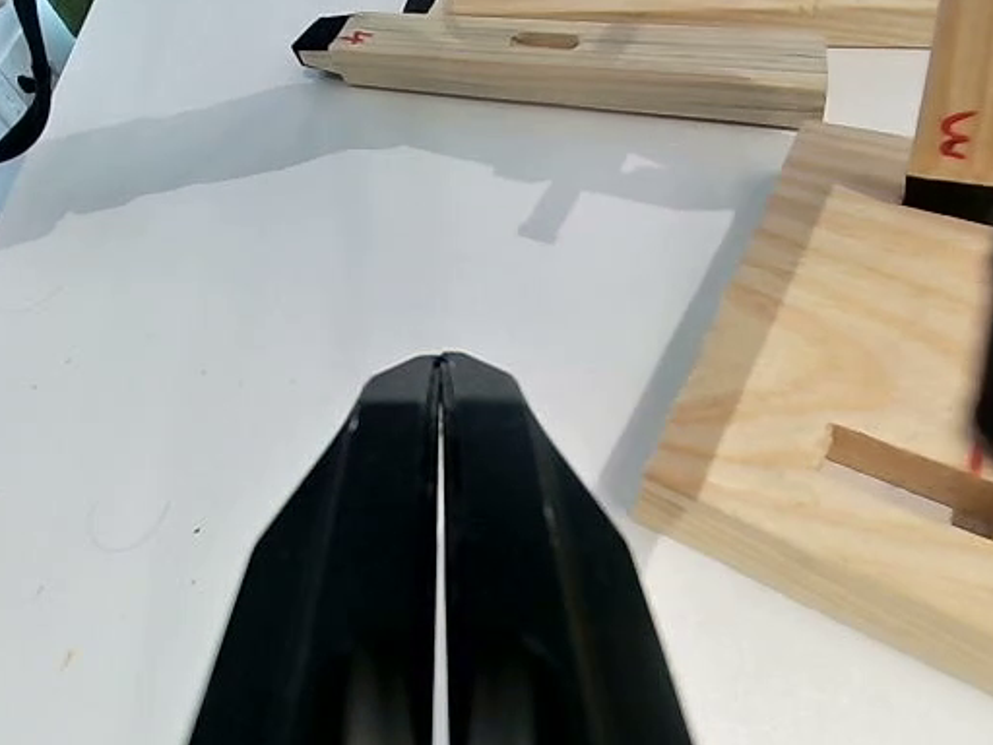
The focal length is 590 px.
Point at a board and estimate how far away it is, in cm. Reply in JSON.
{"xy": [718, 74], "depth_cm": 22.9}
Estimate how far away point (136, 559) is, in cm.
18.5
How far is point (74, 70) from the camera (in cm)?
39.9
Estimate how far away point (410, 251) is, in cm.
23.6
